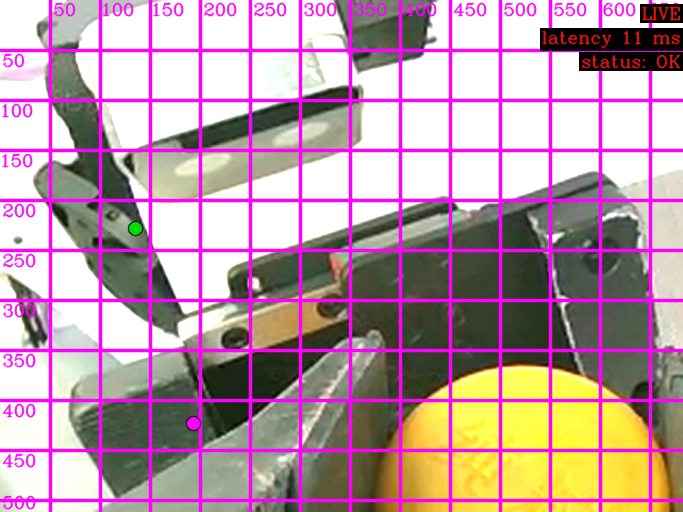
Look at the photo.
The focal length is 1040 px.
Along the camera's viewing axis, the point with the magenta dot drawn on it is 19.8 centimeters out.
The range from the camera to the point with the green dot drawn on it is 34.4 centimeters.
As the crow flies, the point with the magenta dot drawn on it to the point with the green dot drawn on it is 15.5 centimeters.
